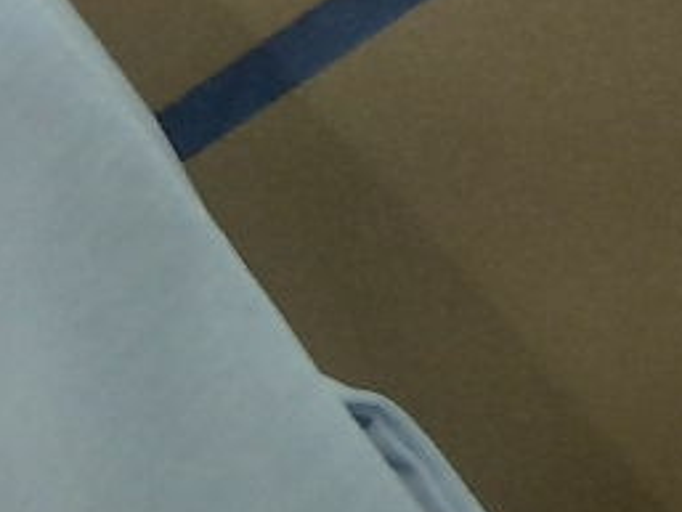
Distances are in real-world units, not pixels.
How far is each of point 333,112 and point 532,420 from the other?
0.058 metres

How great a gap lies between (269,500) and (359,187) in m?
0.049

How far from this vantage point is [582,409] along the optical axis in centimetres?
17.9

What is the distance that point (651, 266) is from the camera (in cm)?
17.9

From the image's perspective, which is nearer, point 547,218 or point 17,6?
point 547,218

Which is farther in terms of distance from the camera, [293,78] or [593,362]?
[293,78]

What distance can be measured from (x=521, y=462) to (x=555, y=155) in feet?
0.153

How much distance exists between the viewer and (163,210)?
198 millimetres

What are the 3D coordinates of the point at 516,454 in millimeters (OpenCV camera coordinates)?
(26, 29, 180)

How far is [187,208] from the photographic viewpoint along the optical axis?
19.7 centimetres

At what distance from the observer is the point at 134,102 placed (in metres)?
0.204

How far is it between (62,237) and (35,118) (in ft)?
0.069

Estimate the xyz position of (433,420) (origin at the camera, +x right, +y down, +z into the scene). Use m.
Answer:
(0.014, 0.025, 0.184)

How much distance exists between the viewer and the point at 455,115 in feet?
0.627

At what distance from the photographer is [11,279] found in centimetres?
20.2

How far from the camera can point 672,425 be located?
17.4 centimetres

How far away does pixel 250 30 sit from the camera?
8.00 inches

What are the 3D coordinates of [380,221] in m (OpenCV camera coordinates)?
(0.006, -0.005, 0.192)

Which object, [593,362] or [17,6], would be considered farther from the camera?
[17,6]

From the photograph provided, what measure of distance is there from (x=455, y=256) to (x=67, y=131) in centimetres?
6.7

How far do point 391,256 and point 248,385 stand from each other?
29 mm
